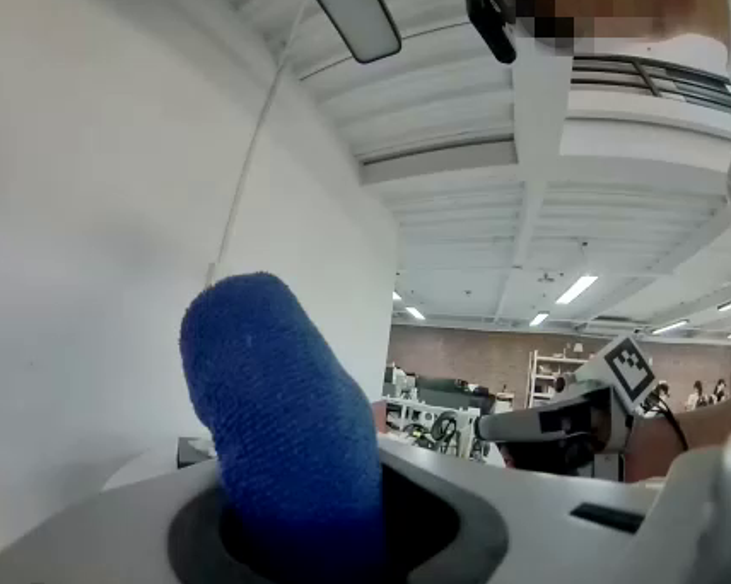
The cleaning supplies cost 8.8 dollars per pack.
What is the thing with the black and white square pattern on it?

It is a printed marker tag mounted on a piece of equipment.

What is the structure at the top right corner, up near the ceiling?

It is a dark railing along an upper level.

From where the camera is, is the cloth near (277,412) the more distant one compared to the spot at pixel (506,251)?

Nope

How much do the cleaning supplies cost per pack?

They cost 8.8 dollars per pack.

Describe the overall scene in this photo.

The photo shows a large indoor workspace with a white wall on the left, a white ceiling and a brick wall at the back. A fuzzy object pokes up in the foreground, with equipment and shelving behind it. Long ceiling lights are switched on in the distance.

